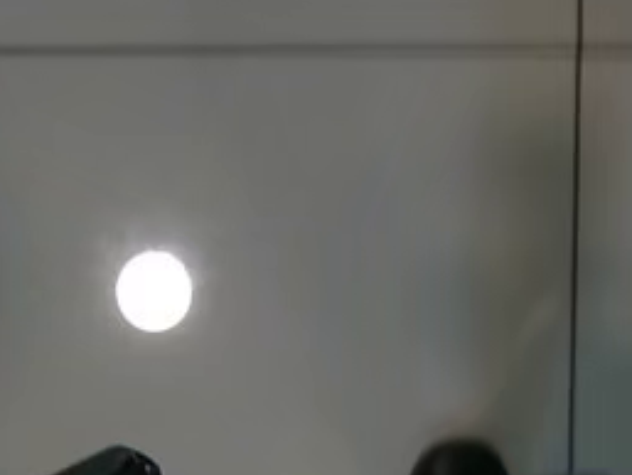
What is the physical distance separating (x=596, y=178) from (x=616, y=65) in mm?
69

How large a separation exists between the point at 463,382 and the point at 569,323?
0.248 ft

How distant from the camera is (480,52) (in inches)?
24.45

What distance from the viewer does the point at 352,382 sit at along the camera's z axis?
2.029 feet

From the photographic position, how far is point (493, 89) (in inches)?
24.43

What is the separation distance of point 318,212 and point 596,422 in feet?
0.717

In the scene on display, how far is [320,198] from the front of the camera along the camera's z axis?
620 mm

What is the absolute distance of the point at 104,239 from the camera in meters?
0.629

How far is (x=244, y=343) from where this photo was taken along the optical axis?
0.620 m

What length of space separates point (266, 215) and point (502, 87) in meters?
0.164

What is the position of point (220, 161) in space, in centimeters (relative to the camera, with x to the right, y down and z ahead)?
(-5.7, -4.5, 62.4)

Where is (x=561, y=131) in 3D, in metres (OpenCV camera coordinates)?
(0.151, -0.064, 0.616)

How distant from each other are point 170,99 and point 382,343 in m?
0.197

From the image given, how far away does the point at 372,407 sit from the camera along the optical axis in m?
0.620

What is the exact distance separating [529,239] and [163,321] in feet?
0.761

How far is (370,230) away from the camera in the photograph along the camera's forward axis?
0.619 metres

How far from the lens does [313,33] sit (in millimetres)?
626

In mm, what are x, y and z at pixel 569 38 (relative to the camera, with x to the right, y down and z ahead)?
(154, -119, 617)
